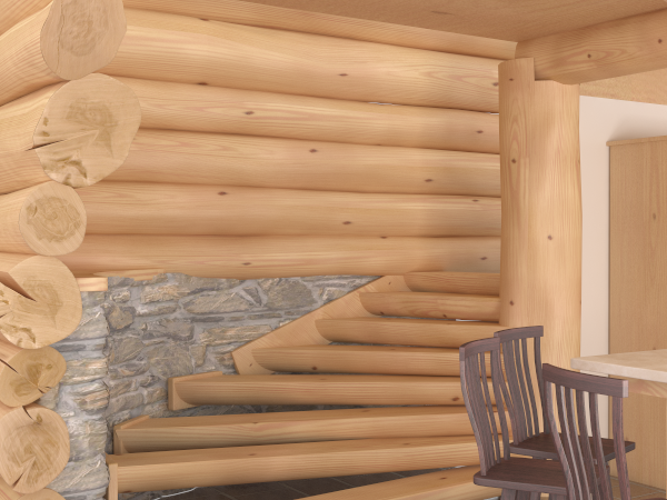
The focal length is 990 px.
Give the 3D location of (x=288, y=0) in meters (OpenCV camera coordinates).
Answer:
(-0.25, -1.39, 5.54)

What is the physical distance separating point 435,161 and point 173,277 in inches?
89.9

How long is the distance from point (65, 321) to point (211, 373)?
1955mm

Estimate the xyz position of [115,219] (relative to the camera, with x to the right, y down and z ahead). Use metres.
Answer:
(-1.39, -0.19, 6.39)

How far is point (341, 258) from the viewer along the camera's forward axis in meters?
7.27

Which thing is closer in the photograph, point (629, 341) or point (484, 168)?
point (629, 341)

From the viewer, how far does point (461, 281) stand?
282 inches

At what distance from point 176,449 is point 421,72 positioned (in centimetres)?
335

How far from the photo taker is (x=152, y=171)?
257 inches

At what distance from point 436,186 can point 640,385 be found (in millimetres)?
4351

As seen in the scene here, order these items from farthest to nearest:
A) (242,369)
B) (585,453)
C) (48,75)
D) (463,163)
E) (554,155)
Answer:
(463,163), (242,369), (554,155), (48,75), (585,453)

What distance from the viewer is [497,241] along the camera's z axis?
803 cm

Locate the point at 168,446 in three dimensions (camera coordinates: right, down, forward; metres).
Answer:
(-1.00, 1.20, 6.09)

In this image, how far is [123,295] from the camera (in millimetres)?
6266

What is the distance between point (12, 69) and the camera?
4.76 meters

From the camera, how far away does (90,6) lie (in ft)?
13.6

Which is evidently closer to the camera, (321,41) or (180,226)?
(180,226)

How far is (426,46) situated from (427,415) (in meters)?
2.99

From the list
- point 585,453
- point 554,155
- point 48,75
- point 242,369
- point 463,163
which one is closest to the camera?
point 585,453

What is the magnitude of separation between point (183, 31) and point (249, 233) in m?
1.44

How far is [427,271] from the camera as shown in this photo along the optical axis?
7.71 m

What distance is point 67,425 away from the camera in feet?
16.8

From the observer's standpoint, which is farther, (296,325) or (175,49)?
(296,325)
